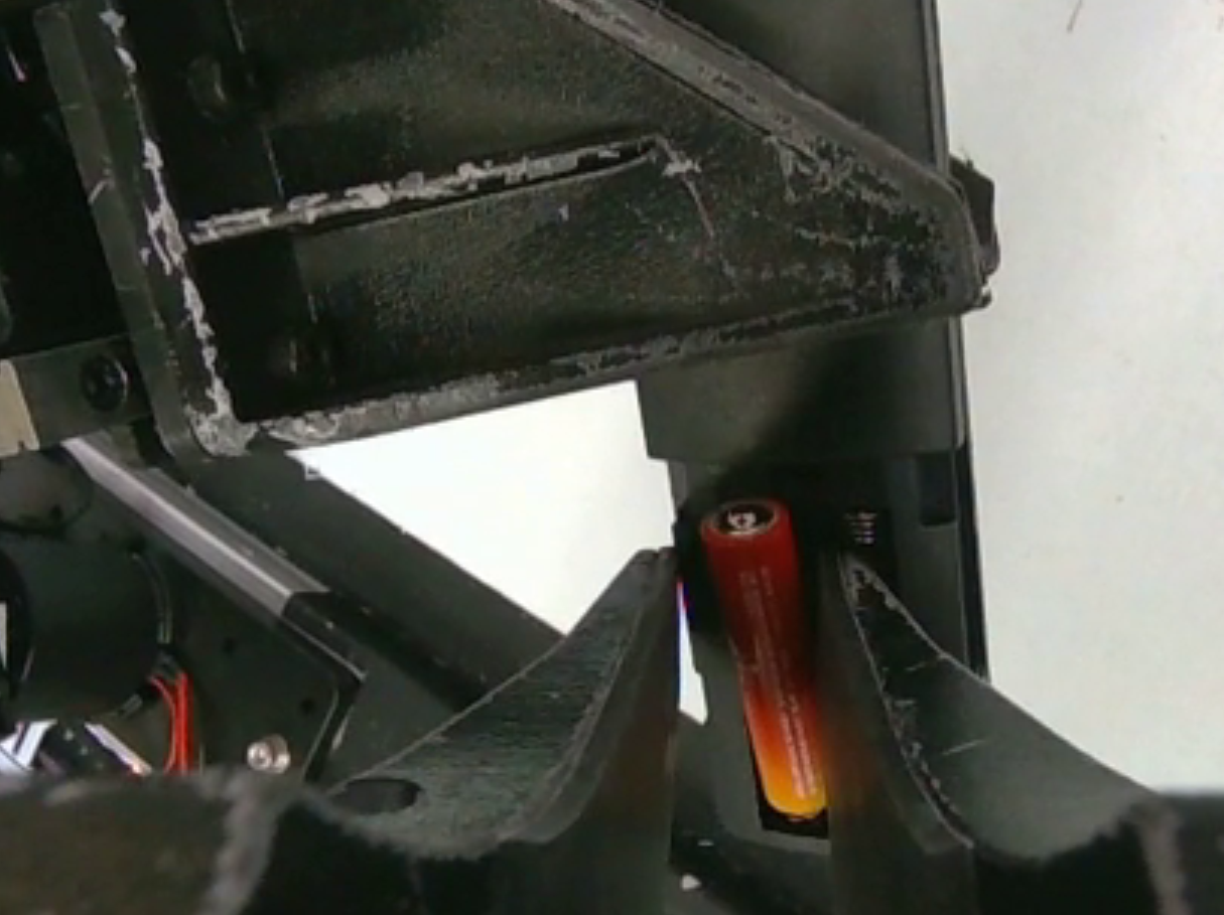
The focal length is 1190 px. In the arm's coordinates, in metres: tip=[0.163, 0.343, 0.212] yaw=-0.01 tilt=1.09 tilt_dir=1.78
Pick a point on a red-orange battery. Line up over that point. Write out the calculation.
Red-orange battery: at (748, 536)
Spot straight below the gripper: (747, 578)
Error right in the picture ≈ 0.007 m
Error up in the picture ≈ 0.004 m
Picture right, in the arm's axes = (cos(yaw), sin(yaw)) = (cos(-0.01), sin(-0.01)) = (1.000, -0.010)
Picture up, in the arm's axes = (-sin(yaw), cos(yaw)) = (0.010, 1.000)
Move = error right * picture right + error up * picture up = 0.007 * (1.000, -0.010) + 0.004 * (0.010, 1.000) = (0.007, 0.004) m
Goal = tip + move = (0.163, 0.343) + (0.007, 0.004) = (0.170, 0.347) m
Length of the move = sqrt(0.007^2 + 0.004^2) = 0.008 m
Lined up to begin with (within 0.02 m)? 0.008 < 0.02, so yes
